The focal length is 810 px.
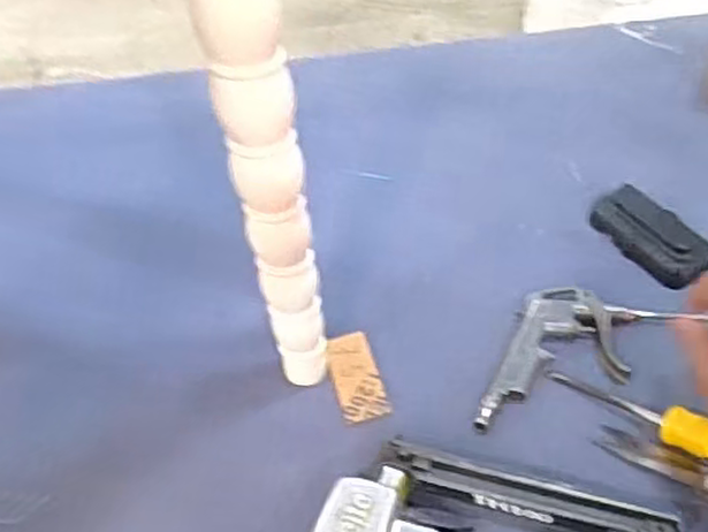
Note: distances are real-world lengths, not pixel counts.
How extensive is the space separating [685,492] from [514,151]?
36.5 cm

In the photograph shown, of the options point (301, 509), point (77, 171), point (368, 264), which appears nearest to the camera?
point (301, 509)

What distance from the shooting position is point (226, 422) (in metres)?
0.541

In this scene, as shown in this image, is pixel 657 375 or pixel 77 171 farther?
pixel 77 171

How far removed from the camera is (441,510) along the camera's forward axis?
1.515 ft

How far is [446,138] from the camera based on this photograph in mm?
750

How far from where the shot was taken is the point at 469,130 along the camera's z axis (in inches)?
29.73

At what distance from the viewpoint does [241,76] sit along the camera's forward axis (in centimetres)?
41.4

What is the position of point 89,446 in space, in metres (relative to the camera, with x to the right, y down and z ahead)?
(-0.161, 0.115, 0.535)

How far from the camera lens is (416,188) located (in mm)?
694

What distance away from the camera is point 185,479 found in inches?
20.16

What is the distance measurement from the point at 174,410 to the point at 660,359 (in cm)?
32.6

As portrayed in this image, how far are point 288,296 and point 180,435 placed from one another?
120 millimetres

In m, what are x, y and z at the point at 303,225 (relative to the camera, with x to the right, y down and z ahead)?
(-0.025, -0.021, 0.475)

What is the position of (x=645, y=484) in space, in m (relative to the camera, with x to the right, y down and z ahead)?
(0.180, 0.135, 0.468)

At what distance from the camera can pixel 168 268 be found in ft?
2.091

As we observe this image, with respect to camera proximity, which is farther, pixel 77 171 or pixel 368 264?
pixel 77 171

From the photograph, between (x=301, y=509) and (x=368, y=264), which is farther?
(x=368, y=264)

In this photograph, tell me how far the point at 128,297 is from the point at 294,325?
0.503 feet

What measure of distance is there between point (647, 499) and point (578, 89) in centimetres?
46.1

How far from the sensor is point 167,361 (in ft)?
1.918

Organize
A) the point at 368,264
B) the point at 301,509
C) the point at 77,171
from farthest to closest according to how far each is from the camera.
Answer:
the point at 77,171 → the point at 368,264 → the point at 301,509

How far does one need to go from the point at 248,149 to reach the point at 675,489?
1.034 ft
